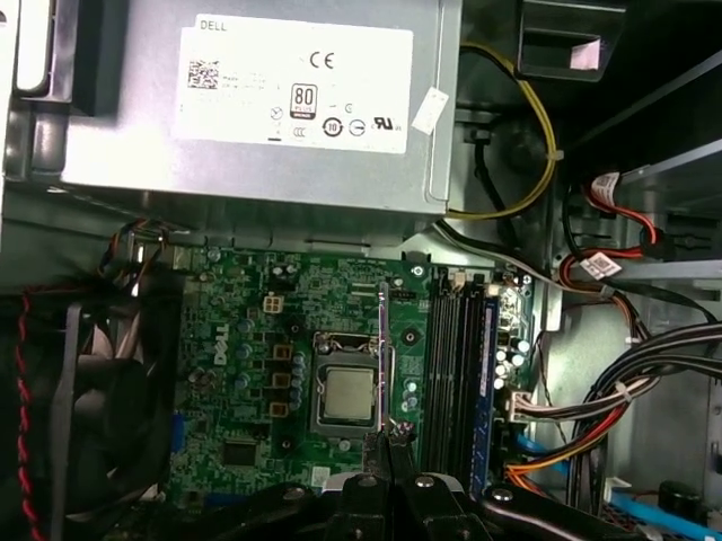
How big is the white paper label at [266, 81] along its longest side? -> 7.7 centimeters
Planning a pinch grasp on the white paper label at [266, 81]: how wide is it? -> 4.3 centimeters
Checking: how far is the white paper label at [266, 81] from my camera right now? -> 14.9 centimeters
